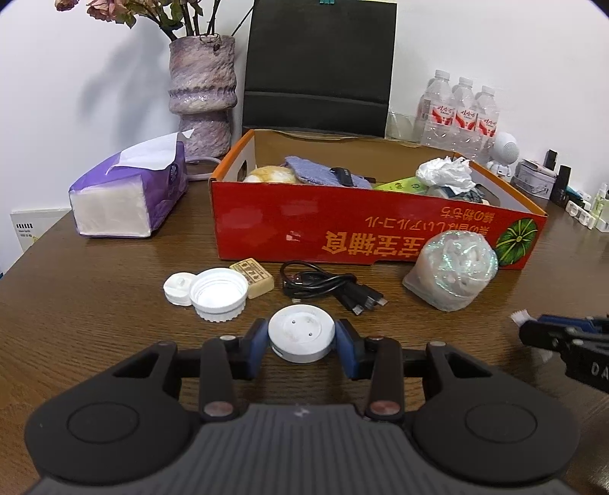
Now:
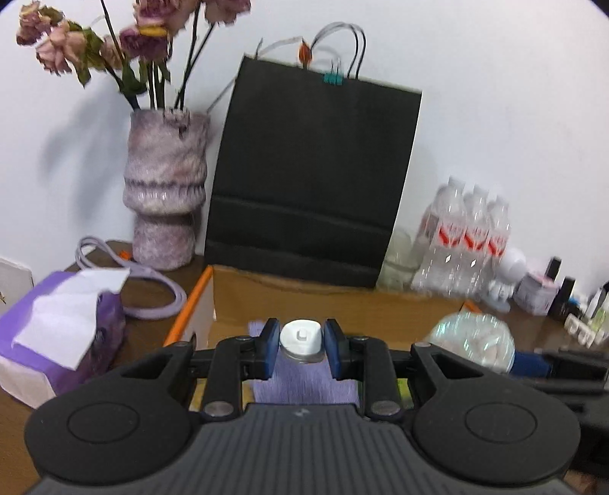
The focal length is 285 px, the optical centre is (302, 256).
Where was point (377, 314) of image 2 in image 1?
[382, 159]
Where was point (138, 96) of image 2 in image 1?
[174, 31]
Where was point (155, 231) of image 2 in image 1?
[200, 126]
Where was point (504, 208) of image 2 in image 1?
[490, 96]
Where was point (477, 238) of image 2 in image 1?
[467, 119]
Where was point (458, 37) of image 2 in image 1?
out of view
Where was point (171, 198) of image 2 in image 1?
[211, 97]
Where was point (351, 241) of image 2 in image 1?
[357, 114]
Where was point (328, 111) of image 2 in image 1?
[327, 23]
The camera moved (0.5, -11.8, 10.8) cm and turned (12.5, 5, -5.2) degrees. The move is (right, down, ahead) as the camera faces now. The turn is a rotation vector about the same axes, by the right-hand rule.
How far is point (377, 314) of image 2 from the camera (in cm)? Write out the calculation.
In image 1: (382, 159)
Lens distortion: too large to triangulate
Depth: about 33.4 cm
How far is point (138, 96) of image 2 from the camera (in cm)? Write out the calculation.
In image 1: (174, 31)
Lens distortion: too large to triangulate
Depth: about 31.2 cm
